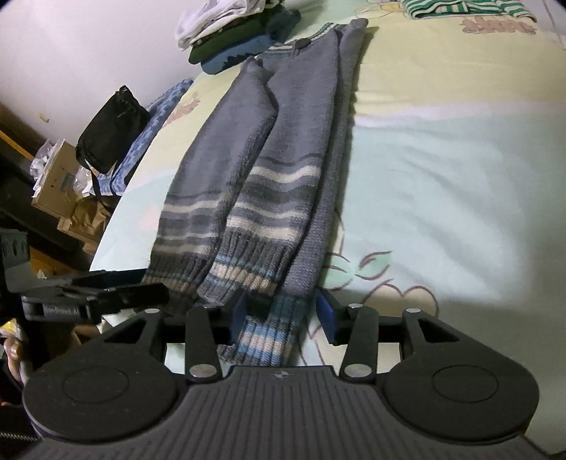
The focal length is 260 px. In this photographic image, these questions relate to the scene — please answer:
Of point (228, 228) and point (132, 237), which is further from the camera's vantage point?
point (132, 237)

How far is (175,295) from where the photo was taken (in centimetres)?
21.0

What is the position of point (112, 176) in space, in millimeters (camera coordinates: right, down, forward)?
(-498, -161, 647)

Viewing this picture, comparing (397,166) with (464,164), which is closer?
(464,164)

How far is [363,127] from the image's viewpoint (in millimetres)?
216

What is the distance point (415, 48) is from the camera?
232 millimetres

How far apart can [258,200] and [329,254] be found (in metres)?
0.071

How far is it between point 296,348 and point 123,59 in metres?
1.123

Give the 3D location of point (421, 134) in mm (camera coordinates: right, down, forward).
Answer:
(111, -77, 180)

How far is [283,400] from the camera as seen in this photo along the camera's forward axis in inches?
1.83

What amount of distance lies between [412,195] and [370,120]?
0.092m

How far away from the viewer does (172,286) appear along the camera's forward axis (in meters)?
0.217

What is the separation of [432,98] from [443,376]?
0.232 m

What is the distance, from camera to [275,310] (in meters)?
0.165

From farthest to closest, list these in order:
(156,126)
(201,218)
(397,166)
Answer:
(156,126), (201,218), (397,166)

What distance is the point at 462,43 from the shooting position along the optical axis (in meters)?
0.198

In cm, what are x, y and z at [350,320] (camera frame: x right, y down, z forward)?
(2.5, 3.4, 9.4)

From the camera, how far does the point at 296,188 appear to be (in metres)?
0.192

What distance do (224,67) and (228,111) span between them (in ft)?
0.927

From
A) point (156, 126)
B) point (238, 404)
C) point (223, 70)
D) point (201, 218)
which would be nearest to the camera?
point (238, 404)

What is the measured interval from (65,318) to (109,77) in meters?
1.160

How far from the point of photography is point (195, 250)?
0.745 feet

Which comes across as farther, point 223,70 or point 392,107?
point 223,70
